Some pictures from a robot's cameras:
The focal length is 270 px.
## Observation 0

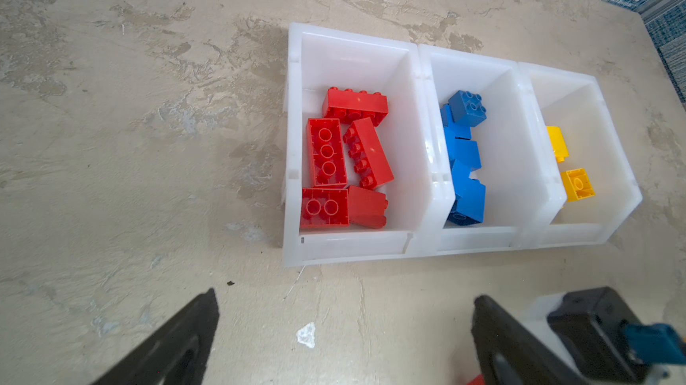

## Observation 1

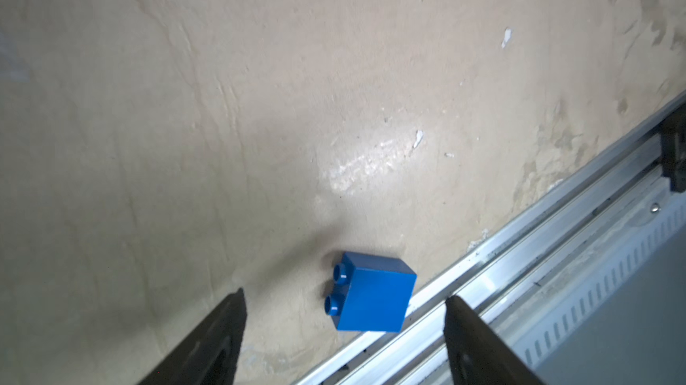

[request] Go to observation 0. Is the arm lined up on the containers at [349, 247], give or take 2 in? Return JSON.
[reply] {"answer": false}
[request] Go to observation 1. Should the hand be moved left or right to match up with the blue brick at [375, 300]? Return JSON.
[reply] {"answer": "right"}
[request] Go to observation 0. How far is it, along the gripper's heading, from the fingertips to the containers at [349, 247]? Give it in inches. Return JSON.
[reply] {"answer_in": 4}
